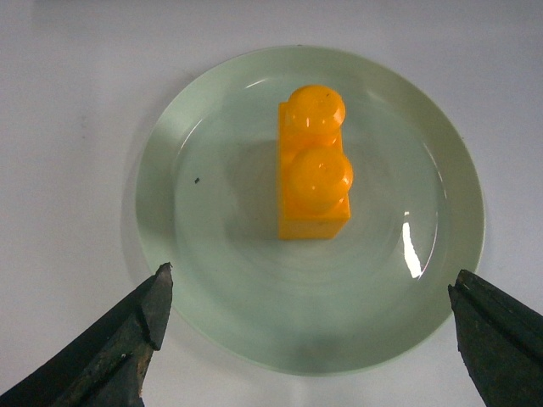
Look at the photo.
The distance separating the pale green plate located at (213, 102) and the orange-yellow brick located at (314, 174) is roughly 0.10 meters.
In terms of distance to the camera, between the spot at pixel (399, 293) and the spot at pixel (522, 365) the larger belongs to the spot at pixel (399, 293).
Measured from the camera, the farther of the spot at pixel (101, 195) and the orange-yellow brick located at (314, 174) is the spot at pixel (101, 195).
